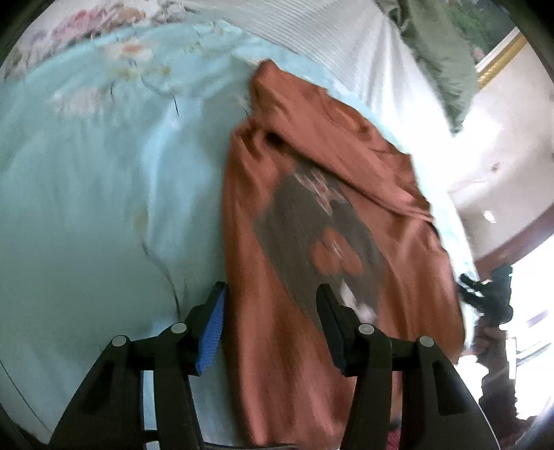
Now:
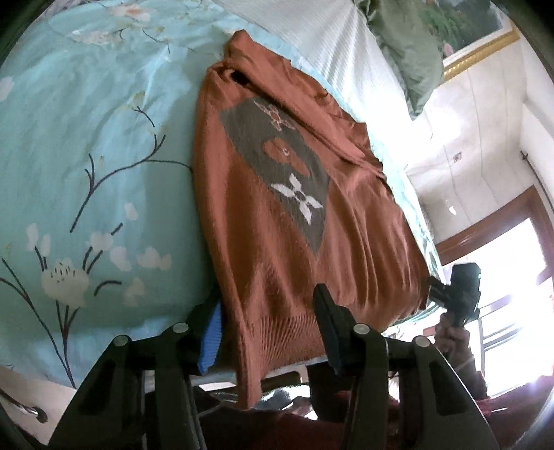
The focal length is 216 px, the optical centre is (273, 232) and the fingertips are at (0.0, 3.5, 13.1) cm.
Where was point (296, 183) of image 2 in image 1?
[348, 296]
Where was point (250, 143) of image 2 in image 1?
[296, 259]
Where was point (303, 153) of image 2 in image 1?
[355, 237]
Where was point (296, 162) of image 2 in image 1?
[349, 260]
